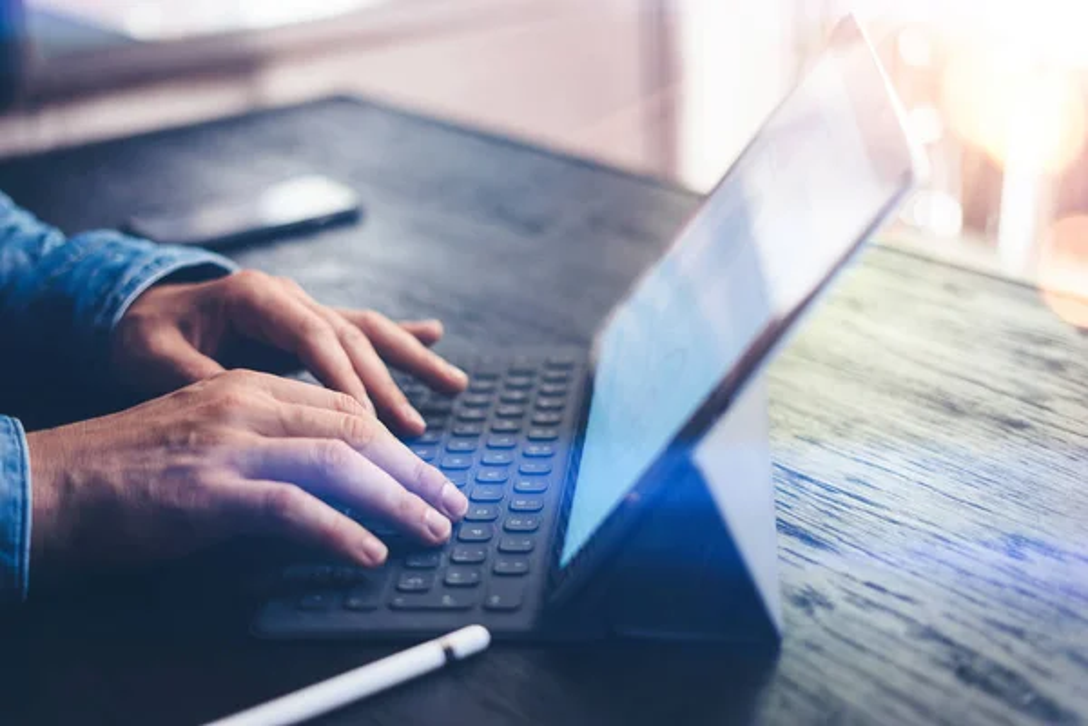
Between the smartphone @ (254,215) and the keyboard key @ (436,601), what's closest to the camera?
keyboard key
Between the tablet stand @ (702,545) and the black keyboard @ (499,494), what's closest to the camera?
tablet stand
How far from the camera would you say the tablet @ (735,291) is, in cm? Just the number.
56.2
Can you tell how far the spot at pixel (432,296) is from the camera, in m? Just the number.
0.856
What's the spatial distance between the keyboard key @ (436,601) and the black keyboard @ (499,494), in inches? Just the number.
2.8
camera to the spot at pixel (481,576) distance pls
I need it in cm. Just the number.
58.5
